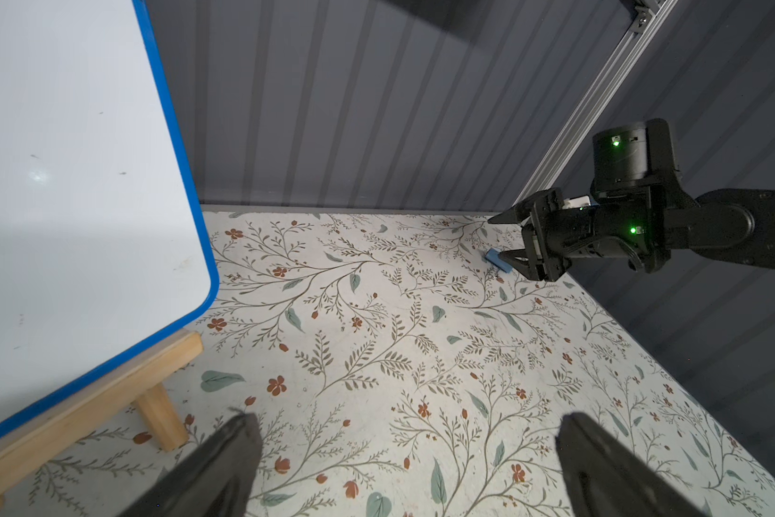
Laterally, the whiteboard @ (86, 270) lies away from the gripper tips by 15.5 cm left.
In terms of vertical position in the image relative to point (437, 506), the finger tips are further up.
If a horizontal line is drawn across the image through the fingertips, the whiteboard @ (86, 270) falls above it.
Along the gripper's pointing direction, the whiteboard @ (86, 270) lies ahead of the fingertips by 7.1 cm.
